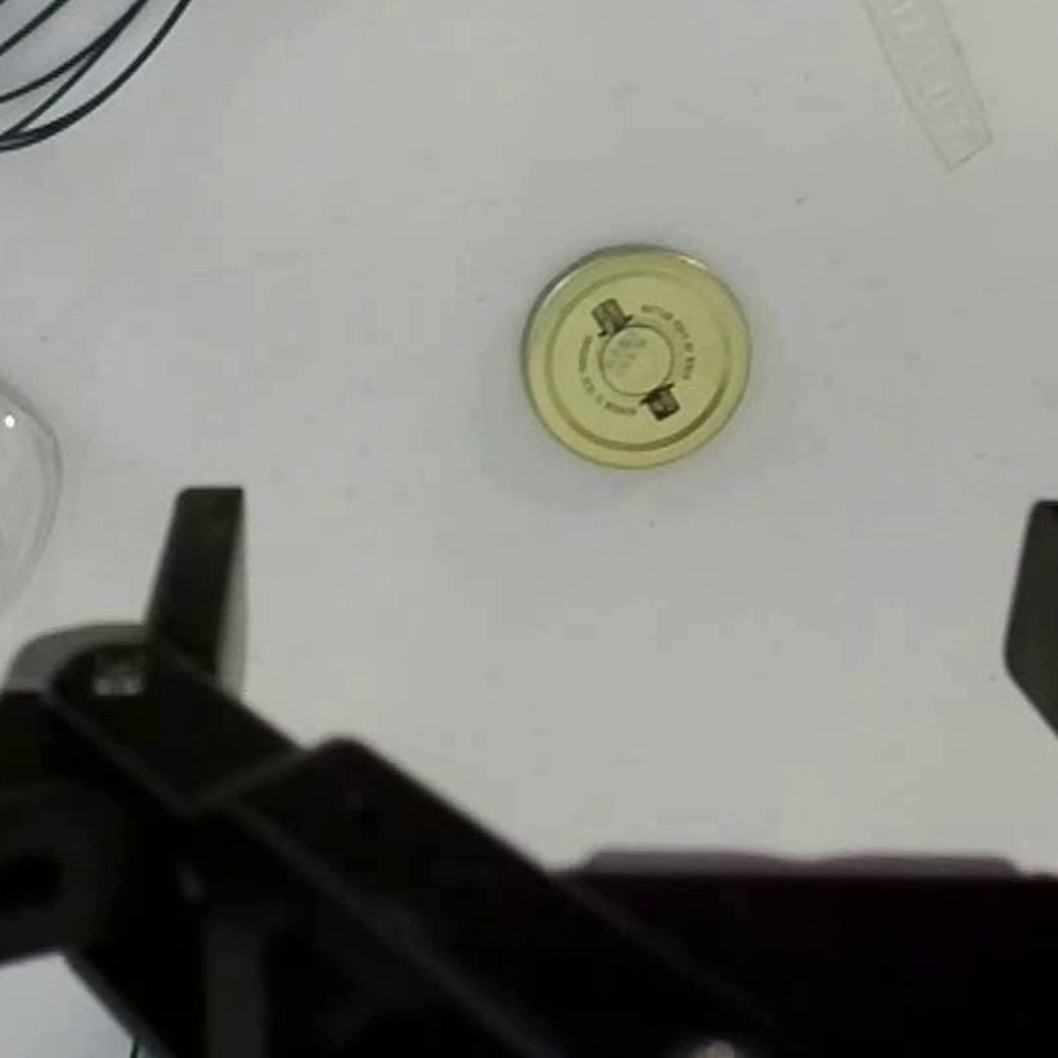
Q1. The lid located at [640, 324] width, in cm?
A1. 6.7 cm

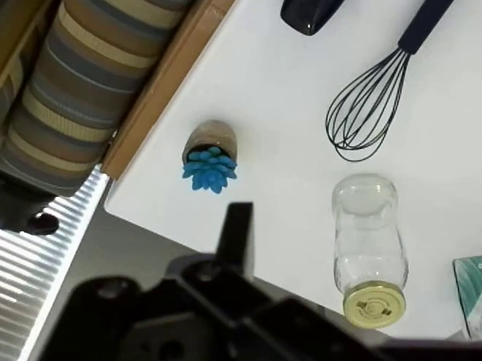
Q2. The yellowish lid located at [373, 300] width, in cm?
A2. 6.5 cm

